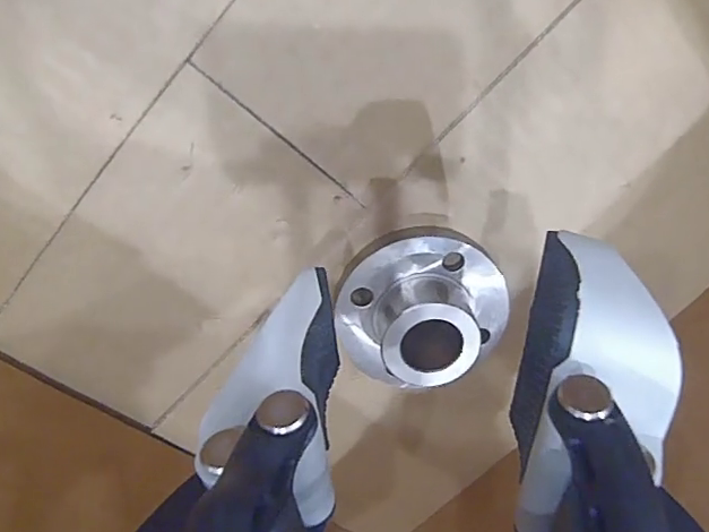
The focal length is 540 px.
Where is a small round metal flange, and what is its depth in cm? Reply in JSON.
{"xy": [420, 307], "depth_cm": 14.9}
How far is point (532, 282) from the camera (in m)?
0.175
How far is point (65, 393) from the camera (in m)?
0.167
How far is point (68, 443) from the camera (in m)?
0.156
